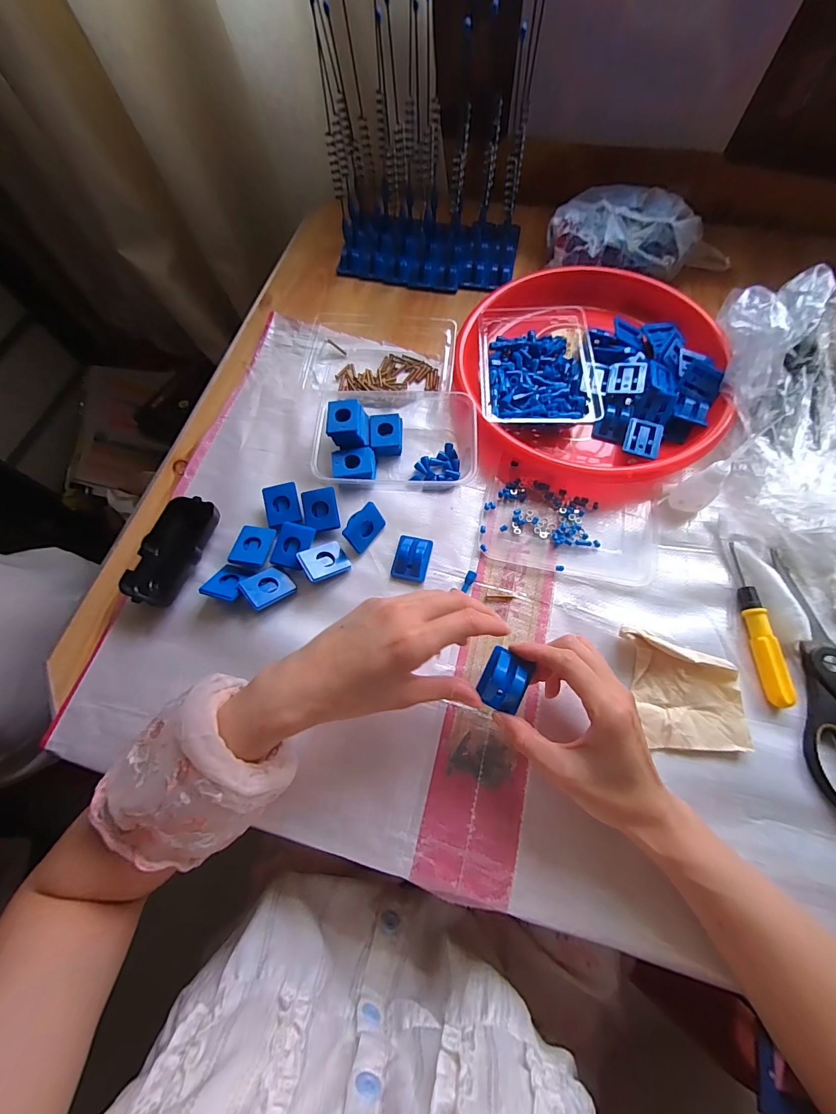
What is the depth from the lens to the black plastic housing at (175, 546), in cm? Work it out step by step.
Edges: (200, 498), (134, 602)
True size across the line of sight ≈ 12.1 cm
Apparent size = √((200 - 134)² + (602 - 498)²) = 123 px
Focal length ≈ 400 px
Distance = focal length × true size / apparent size = 400 × 12.1 / 123 = 39.3 cm
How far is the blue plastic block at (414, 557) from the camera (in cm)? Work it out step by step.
Edges: (417, 537), (406, 582)
True size across the line of sight ≈ 4.6 cm
Apparent size = √((417 - 406)² + (582 - 537)²) = 46 px
Distance = focal length × true size / apparent size = 400 × 4.6 / 46 = 40.0 cm
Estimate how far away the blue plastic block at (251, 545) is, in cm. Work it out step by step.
Edges: (260, 527), (244, 569)
True size across the line of sight ≈ 4.4 cm
Apparent size = √((260 - 244)² + (569 - 527)²) = 45 px
Distance = focal length × true size / apparent size = 400 × 4.4 / 45 = 39.1 cm
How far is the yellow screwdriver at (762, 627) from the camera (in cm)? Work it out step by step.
Edges: (731, 541), (785, 709)
True size across the line of sight ≈ 15.5 cm
Apparent size = √((785 - 731)² + (709 - 541)²) = 176 px
Distance = focal length × true size / apparent size = 400 × 15.5 / 176 = 35.2 cm
